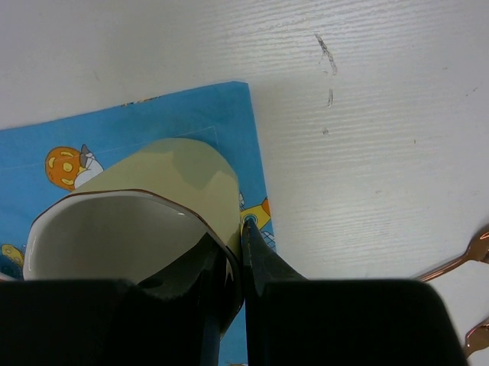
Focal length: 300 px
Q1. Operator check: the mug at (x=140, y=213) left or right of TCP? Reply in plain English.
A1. With respect to the fingers, the mug at (x=140, y=213) is located on the left.

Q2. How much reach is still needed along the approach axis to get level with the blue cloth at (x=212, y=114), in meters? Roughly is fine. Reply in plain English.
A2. The axial distance from the jaws to the blue cloth at (x=212, y=114) is 0.09 m.

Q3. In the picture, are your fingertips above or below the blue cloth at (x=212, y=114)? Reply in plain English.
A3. The fingertips appear below the blue cloth at (x=212, y=114) in the picture.

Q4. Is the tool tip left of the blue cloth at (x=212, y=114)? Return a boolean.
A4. False

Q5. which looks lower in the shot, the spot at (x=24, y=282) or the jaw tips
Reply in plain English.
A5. The spot at (x=24, y=282) is lower in the shot.

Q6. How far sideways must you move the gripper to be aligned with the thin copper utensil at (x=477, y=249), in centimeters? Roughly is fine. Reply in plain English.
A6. To be in line with the thin copper utensil at (x=477, y=249), the fingertips should slide 18 cm right.

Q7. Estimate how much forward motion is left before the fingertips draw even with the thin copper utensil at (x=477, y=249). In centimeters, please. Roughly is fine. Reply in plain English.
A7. Along where the gripper points, the separation between its tips and the thin copper utensil at (x=477, y=249) is 3 cm.

